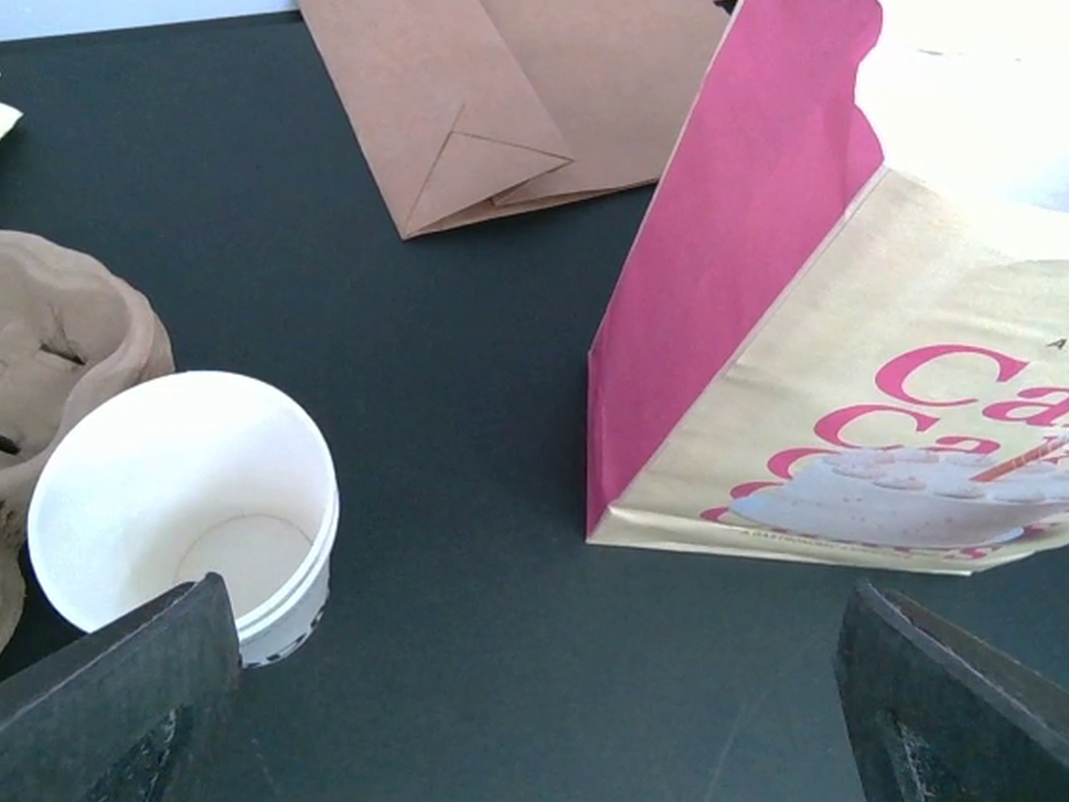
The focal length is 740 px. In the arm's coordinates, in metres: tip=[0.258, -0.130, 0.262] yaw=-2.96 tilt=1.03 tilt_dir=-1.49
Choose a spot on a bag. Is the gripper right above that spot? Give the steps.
Bag: at (864, 349)
Spot straight below the gripper: (438, 775)
Gap right in the picture ≈ 0.087 m
Gap up in the picture ≈ 0.081 m
Picture right, in the arm's axes = (cos(yaw), sin(yaw)) = (cos(-2.96), sin(-2.96)) = (-0.984, -0.181)
Picture up, in the arm's axes = (-sin(yaw), cos(yaw)) = (0.181, -0.984)
Move = gap right × picture right + gap up × picture up = 0.087 × (-0.984, -0.181) + 0.081 × (0.181, -0.984) = (-0.071, -0.095) m
Target = tip + move = (0.258, -0.130) + (-0.071, -0.095) = (0.187, -0.225) m
Length of the move = √((-0.071)² + (-0.095)²) = 0.119 m
Lined up (within 0.02 m)? 0.119 ≥ 0.02, so no
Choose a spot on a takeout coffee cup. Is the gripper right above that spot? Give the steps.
Takeout coffee cup: at (196, 475)
Spot straight below the gripper: (438, 775)
Gap right in the picture ≈ -0.104 m
Gap up in the picture ≈ 0.095 m
Picture right, in the arm's axes = (cos(yaw), sin(yaw)) = (cos(-2.96), sin(-2.96)) = (-0.984, -0.181)
Picture up, in the arm's axes = (-sin(yaw), cos(yaw)) = (0.181, -0.984)
Move = gap right × picture right + gap up × picture up = -0.104 × (-0.984, -0.181) + 0.095 × (0.181, -0.984) = (0.120, -0.075) m
Target = tip + move = (0.258, -0.130) + (0.120, -0.075) = (0.378, -0.205) m
Length of the move = √(0.120² + (-0.075)²) = 0.142 m
Lined up (within 0.02 m)? 0.142 ≥ 0.02, so no
